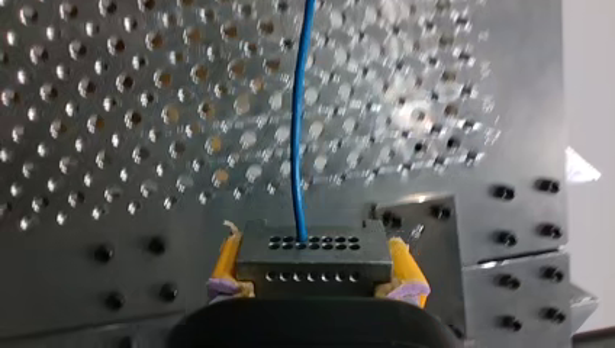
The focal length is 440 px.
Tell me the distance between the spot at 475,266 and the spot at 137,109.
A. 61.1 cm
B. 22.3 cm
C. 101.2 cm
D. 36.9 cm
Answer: B. 22.3 cm
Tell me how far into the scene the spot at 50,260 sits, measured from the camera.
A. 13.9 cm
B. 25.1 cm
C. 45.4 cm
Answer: B. 25.1 cm
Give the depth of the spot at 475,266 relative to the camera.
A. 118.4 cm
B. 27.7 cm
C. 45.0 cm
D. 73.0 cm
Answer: B. 27.7 cm
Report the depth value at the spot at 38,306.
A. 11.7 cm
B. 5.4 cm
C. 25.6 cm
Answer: C. 25.6 cm
